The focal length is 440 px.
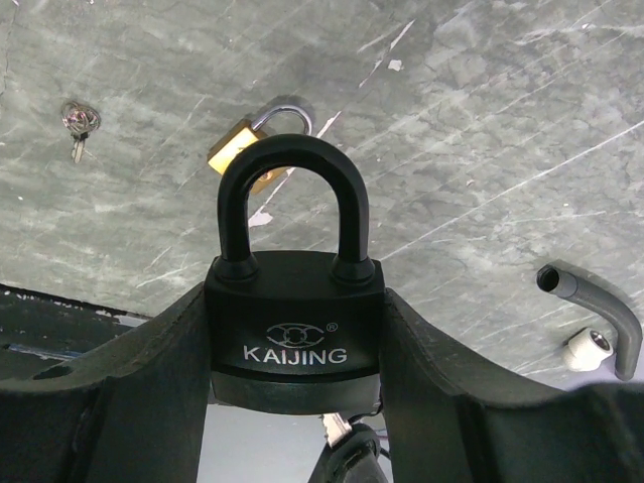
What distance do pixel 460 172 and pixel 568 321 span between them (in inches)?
12.48

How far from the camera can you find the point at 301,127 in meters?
0.243

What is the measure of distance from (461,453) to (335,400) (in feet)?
0.247

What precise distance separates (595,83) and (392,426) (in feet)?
0.827

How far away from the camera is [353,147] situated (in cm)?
26.1

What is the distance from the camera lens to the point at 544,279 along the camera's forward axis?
1.328 feet

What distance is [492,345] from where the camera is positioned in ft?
1.660

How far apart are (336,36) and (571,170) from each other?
0.209 m

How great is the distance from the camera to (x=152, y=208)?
0.862ft

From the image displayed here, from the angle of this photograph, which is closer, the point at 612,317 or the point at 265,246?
the point at 265,246

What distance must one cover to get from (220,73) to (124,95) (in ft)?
0.157

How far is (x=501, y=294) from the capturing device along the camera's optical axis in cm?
42.6

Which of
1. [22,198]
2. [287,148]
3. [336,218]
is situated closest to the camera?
[287,148]

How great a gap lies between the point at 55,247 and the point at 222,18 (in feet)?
0.583

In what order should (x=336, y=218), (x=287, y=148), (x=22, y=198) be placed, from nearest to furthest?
(x=287, y=148)
(x=22, y=198)
(x=336, y=218)

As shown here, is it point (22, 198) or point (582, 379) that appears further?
point (582, 379)

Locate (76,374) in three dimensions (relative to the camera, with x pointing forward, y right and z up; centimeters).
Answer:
(7.3, -4.2, -2.3)

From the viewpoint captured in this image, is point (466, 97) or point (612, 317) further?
point (612, 317)

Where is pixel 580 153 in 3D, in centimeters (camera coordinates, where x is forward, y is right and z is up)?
(30.4, 18.0, 6.1)

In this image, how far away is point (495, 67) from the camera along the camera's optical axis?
9.47 inches

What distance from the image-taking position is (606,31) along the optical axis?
0.238 metres

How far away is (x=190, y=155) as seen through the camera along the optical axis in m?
0.242

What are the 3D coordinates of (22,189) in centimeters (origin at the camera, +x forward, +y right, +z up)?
(23.6, -16.5, 2.9)
